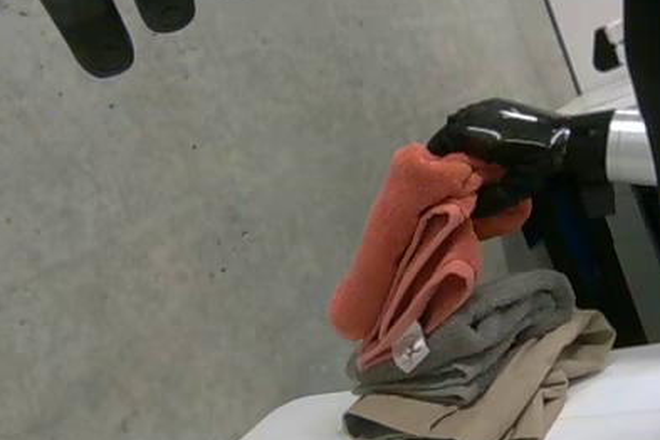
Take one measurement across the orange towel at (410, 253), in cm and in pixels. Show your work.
Real size ≈ 20.6 cm
Edge pixels: (348, 338), (479, 162)
Size in pixels = sqrt((479 - 348)^2 + (338 - 162)^2) = 219 px
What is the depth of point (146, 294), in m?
0.817
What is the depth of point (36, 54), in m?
0.776
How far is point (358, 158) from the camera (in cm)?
126.8
